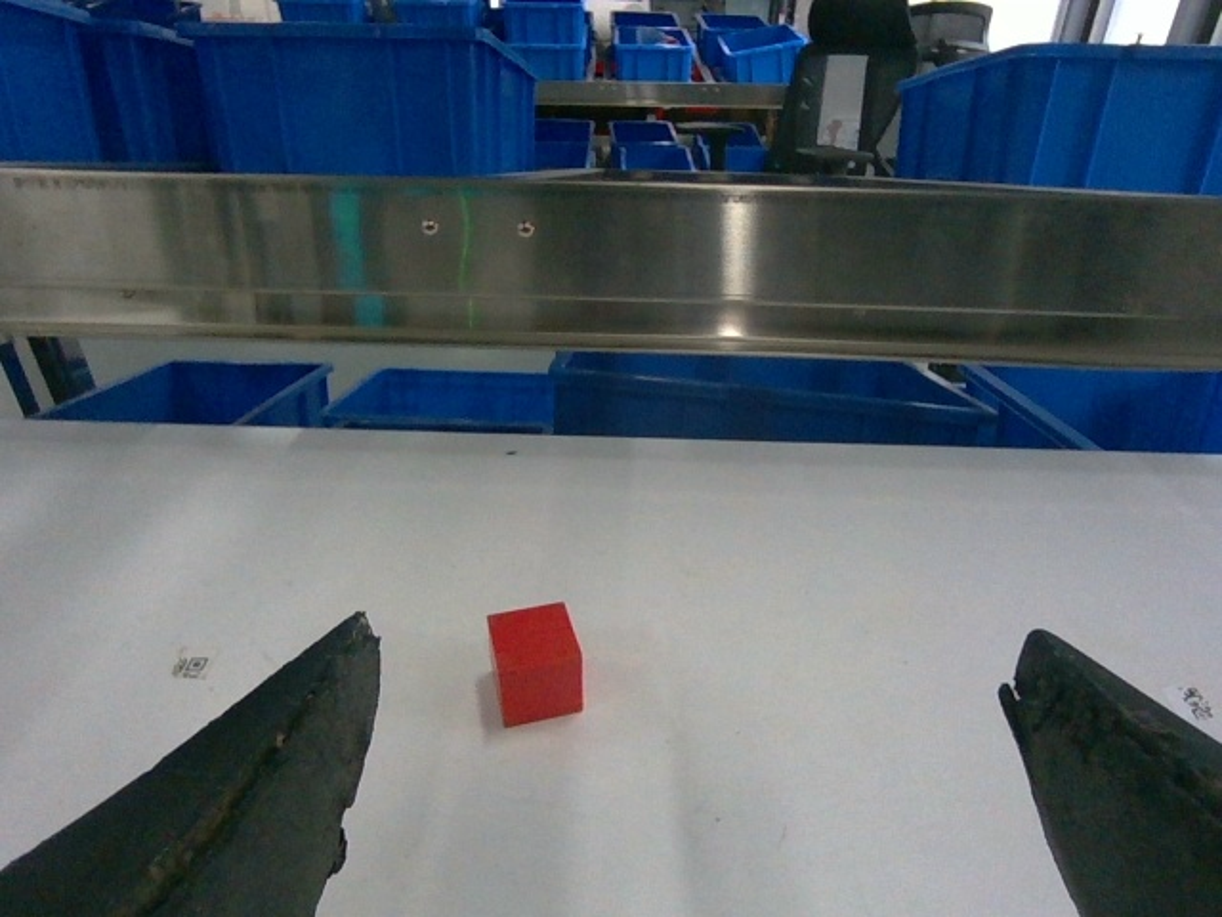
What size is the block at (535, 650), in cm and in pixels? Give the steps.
Physical size ≈ 4.8 cm
Edge pixels: (529, 608), (547, 720)
Size in the image = √((547 − 529)² + (720 − 608)²) = 113 px
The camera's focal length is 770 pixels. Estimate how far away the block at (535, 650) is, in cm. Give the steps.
Distance = focal length × physical size / size in the image = 770 × 4.8 / 113 = 32.7 cm
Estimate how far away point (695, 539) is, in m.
0.451
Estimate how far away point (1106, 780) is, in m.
0.082
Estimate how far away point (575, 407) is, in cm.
82.2
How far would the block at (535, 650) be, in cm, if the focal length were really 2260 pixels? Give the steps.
Distance = focal length × physical size / size in the image = 2260 × 4.8 / 113 = 96.0 cm
